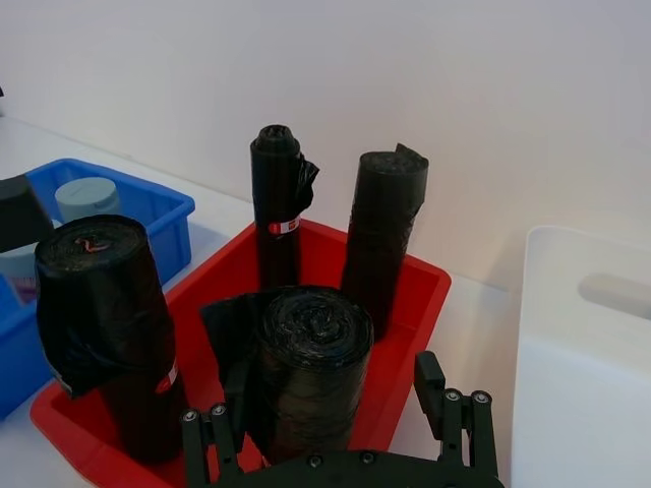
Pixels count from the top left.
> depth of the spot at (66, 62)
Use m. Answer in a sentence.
From the lens, the spot at (66, 62) is about 0.538 m away.
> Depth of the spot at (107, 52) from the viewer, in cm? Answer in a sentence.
The spot at (107, 52) has a depth from the camera of 49.8 cm.
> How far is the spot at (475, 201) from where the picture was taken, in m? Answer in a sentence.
Measured from the camera, the spot at (475, 201) is 0.391 m away.
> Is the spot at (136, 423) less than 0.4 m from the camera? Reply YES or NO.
YES
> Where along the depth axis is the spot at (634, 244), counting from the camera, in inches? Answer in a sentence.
The spot at (634, 244) lies at roughly 13.6 in from the camera.
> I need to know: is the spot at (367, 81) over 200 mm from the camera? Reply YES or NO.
YES
